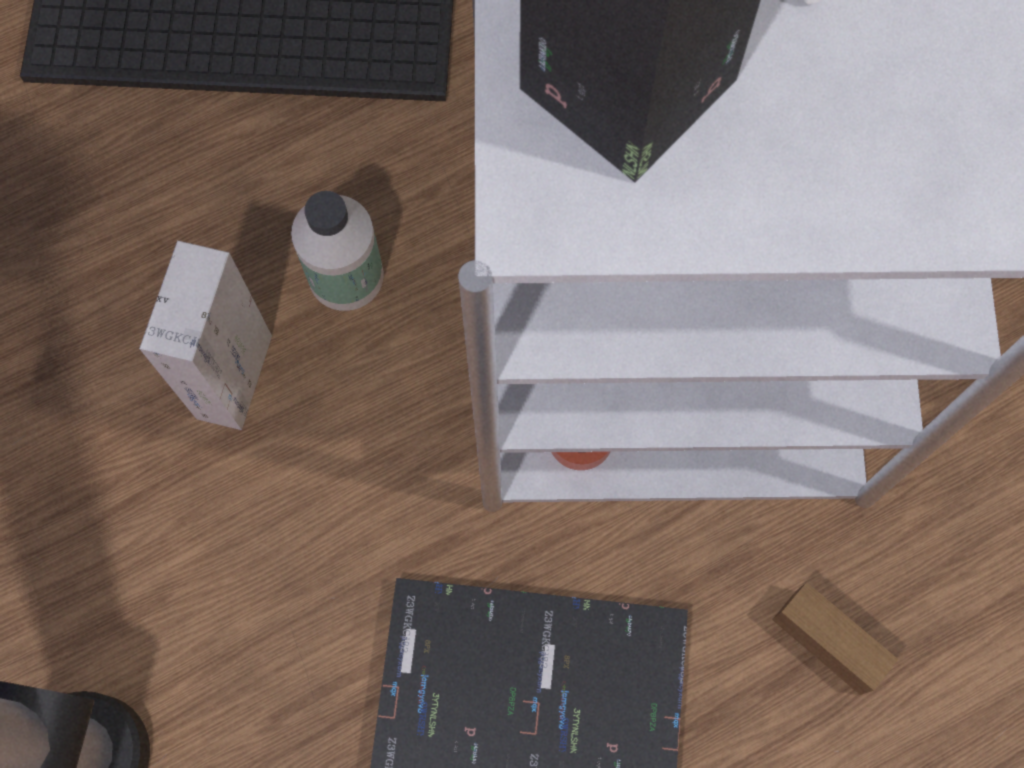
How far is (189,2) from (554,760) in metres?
0.692

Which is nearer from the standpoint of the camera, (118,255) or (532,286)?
(532,286)

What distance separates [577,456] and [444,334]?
5.96 inches

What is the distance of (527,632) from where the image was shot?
0.974m

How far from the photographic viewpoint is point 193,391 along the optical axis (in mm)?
960

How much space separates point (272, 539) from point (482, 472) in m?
0.201

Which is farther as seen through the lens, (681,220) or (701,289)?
(701,289)

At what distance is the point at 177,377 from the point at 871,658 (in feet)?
1.728

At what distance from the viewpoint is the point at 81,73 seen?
1.122 m

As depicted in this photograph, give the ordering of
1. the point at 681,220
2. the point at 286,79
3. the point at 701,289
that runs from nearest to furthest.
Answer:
the point at 681,220, the point at 701,289, the point at 286,79

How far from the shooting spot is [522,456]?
102.5 cm

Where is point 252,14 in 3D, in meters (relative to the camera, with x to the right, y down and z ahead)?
(-0.220, -0.313, 1.136)

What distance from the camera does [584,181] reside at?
0.606 metres

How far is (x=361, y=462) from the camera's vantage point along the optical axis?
40.68 inches

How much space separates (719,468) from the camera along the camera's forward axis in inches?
40.24

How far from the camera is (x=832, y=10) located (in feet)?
2.075

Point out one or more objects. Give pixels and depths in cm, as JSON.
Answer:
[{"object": "block", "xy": [835, 639], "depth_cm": 95.2}]

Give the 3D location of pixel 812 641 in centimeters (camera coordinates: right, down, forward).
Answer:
(21.5, 18.4, 95.9)
